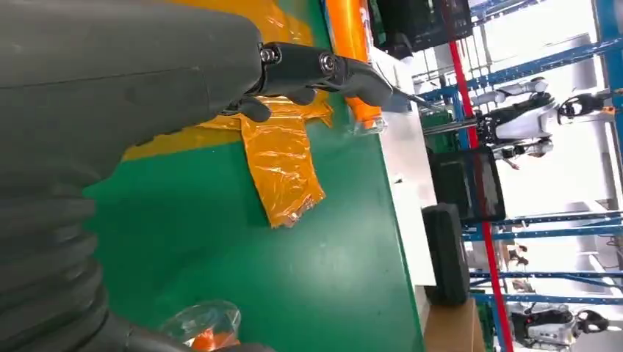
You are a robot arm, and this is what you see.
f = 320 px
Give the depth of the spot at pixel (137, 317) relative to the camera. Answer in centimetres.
The spot at pixel (137, 317) sits about 21 cm away.
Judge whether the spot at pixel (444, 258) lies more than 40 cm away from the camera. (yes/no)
yes
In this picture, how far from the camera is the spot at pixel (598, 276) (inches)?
96 in or so.
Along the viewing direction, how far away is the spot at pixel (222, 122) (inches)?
Roughly 12 in from the viewpoint.
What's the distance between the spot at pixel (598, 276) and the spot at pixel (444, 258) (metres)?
The distance is about 2.51 m.
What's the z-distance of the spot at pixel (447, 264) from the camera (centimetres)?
Around 87 cm.
